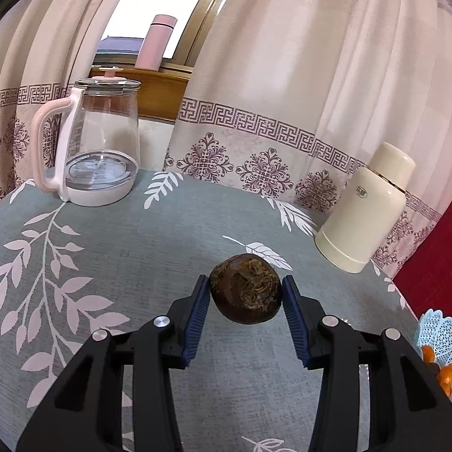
In reality, the dark brown fruit @ (245, 286) is 1.5 inches wide.
